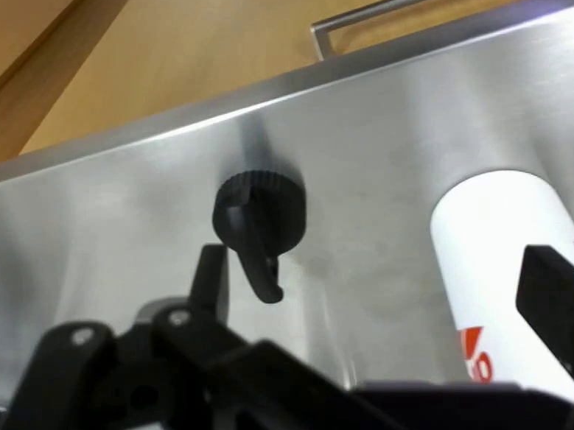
Could you check if the spot at pixel (74,266) is closer to the camera than 70 cm?
yes

Work out how far the spot at pixel (490,94) is from the camera's viewpoint.
approximately 34.0 cm

Between the spot at pixel (189,40) and the spot at pixel (377,85), which is nearer the lens?
the spot at pixel (377,85)

At what distance from the camera does the spot at pixel (87,344) appear?
approximately 10.4 cm

I want the one farther from the camera, the spot at pixel (437,268) or the spot at pixel (113,345).
the spot at pixel (437,268)

